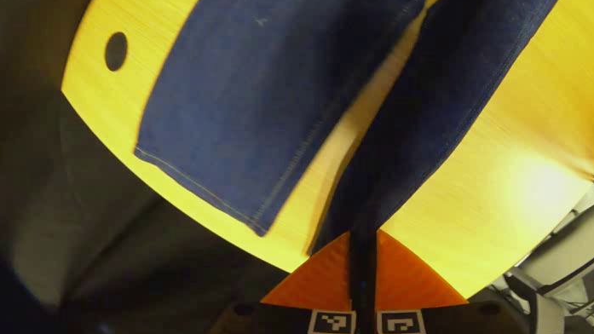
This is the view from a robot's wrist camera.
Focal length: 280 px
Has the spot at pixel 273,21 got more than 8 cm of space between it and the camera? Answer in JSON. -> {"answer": true}
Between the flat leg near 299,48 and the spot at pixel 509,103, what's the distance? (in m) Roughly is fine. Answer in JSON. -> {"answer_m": 0.19}
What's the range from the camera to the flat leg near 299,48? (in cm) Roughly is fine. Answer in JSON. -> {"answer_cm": 20}
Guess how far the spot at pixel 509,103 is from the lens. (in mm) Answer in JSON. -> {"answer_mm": 175}
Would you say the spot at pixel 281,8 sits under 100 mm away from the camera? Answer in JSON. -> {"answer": false}
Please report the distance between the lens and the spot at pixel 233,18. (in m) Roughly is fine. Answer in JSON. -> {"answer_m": 0.20}
